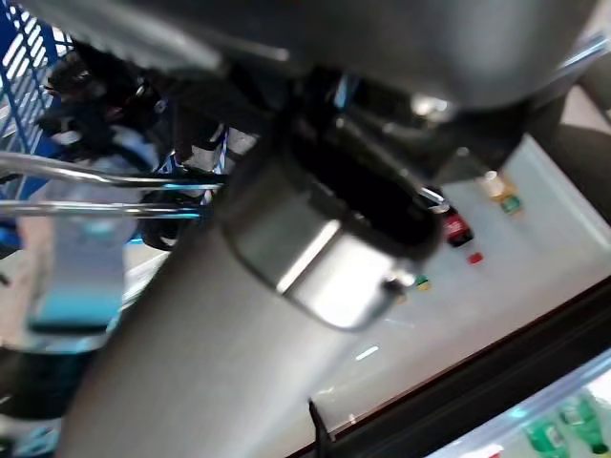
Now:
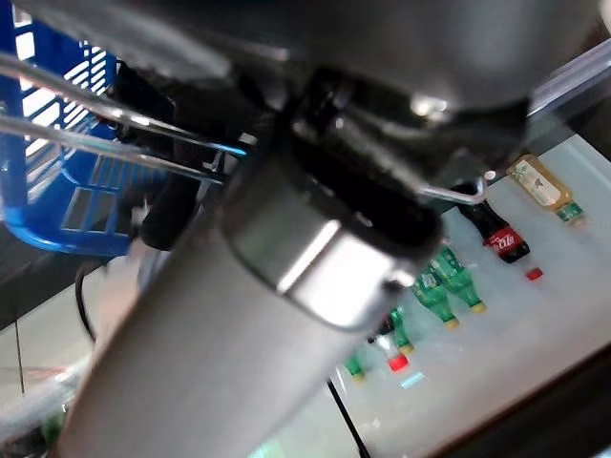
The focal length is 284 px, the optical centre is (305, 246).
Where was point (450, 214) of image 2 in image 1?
hidden
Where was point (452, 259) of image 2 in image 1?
hidden
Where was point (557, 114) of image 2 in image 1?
hidden
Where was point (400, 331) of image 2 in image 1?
hidden
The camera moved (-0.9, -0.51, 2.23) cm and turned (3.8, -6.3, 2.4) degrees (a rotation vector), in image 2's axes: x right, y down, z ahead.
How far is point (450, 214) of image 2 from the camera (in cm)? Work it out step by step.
In image 1: hidden, so can't triangulate
Estimated depth ≈ 66.8 cm
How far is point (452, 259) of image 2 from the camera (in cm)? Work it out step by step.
In image 1: hidden, so can't triangulate
Estimated depth ≈ 57.9 cm
